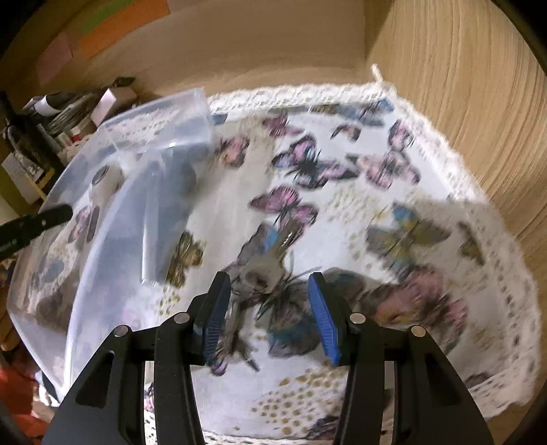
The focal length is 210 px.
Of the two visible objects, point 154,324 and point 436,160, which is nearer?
point 154,324

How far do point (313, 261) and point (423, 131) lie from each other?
0.19m

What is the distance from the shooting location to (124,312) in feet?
0.43

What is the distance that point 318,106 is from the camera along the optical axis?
9.94 inches

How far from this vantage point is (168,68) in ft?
0.88

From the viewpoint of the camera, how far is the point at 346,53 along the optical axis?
0.827 ft

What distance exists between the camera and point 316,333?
0.11 meters

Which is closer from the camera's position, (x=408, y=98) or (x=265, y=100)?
(x=408, y=98)

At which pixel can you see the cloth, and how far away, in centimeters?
[376, 192], 16.6 centimeters

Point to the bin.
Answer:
(103, 219)

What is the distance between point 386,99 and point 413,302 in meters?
0.26

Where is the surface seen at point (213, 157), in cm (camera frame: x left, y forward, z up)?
(6.0, 21.9, 7.6)

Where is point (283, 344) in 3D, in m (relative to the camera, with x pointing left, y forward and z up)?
(-0.009, 0.112, -0.070)

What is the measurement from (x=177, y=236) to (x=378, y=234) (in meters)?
0.16

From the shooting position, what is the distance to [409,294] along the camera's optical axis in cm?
11.2

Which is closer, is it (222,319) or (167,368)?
(167,368)

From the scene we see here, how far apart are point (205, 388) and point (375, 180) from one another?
0.21 m

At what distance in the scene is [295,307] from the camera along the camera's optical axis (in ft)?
0.41

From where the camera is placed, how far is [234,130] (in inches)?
9.67
